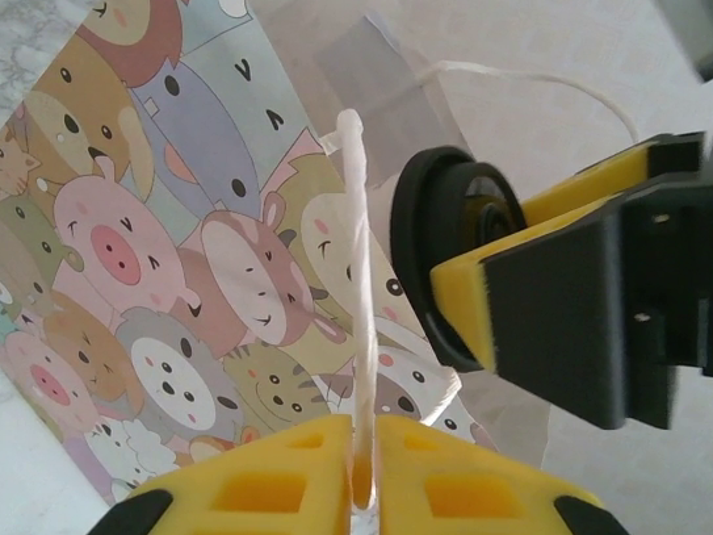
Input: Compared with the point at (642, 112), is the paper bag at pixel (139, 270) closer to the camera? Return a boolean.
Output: True
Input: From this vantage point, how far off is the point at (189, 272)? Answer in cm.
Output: 19.3 cm.
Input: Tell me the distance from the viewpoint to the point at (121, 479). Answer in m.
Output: 0.297 m.
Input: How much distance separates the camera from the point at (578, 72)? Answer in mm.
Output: 557 mm.
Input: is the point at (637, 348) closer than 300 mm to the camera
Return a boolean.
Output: True
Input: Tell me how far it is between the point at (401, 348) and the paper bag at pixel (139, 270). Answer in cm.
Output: 11.2 cm.
